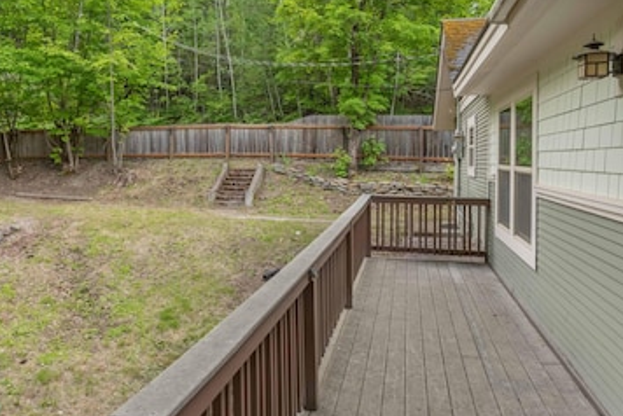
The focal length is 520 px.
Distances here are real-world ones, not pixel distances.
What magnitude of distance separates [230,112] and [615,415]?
748 inches

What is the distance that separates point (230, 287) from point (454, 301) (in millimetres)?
3722

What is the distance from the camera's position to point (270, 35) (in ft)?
66.3

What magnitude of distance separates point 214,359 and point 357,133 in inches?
544

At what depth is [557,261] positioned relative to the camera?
415 centimetres

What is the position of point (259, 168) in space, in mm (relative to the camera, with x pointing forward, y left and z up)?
(14655, 1497, 1140)

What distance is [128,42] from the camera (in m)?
14.8

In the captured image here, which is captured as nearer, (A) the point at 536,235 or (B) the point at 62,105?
(A) the point at 536,235

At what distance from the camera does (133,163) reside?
16360mm

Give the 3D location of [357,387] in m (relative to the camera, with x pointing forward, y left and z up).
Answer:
(3.40, -0.27, -1.11)

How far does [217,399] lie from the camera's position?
1.60 metres

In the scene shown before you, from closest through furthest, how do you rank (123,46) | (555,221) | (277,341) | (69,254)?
(277,341) < (555,221) < (69,254) < (123,46)

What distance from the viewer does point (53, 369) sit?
6.05 meters

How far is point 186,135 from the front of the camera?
16.4 meters

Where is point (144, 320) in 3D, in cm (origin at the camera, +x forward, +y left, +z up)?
(721, 233, -155)

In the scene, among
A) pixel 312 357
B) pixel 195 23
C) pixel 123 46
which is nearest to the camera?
pixel 312 357

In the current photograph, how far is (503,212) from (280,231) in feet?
15.4

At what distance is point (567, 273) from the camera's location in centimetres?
390

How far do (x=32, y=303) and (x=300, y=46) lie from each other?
1232 centimetres

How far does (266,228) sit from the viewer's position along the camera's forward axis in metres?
10.4

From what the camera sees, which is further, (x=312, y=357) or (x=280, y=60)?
(x=280, y=60)

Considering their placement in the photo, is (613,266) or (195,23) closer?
(613,266)

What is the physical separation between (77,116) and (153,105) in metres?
6.18
